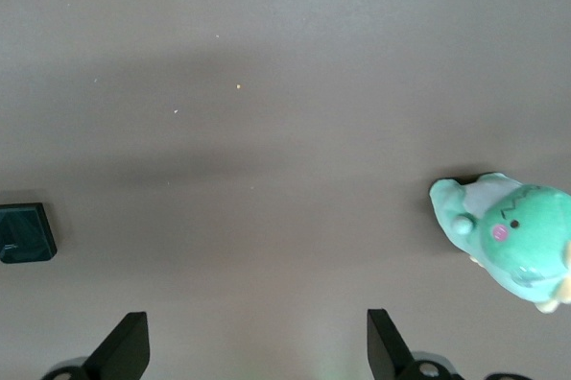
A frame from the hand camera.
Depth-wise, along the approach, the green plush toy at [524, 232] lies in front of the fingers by 18.9cm.
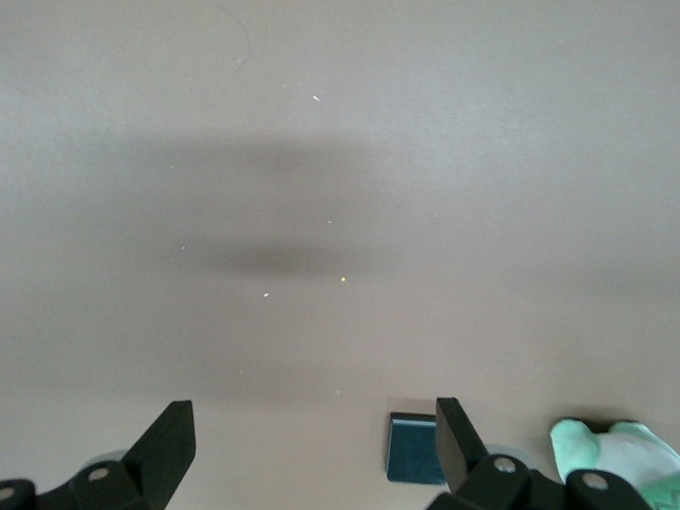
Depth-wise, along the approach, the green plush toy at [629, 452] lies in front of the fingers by 20.8cm.
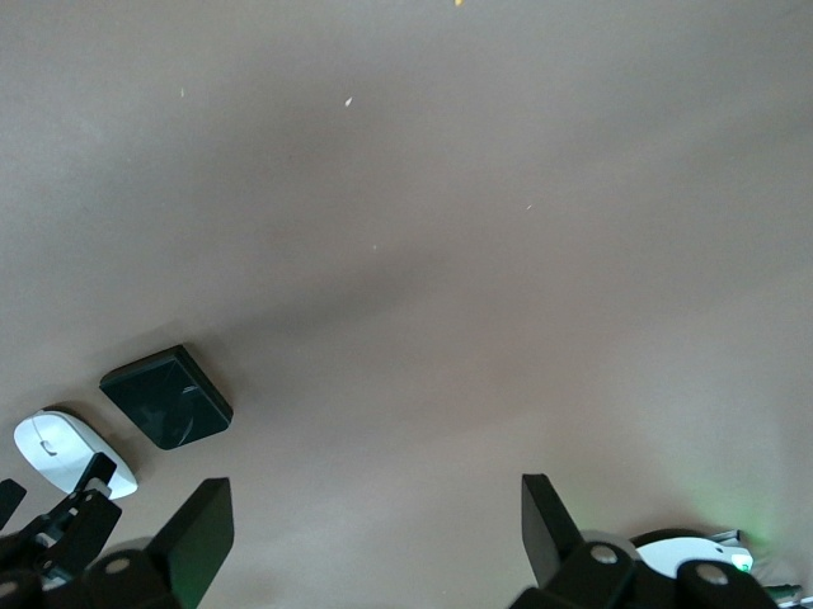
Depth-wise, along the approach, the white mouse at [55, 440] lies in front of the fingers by 24.2cm.
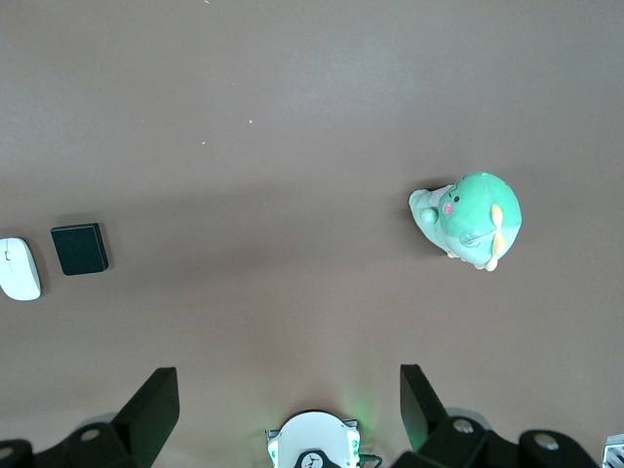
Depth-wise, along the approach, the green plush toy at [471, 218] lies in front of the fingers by 32.0cm.
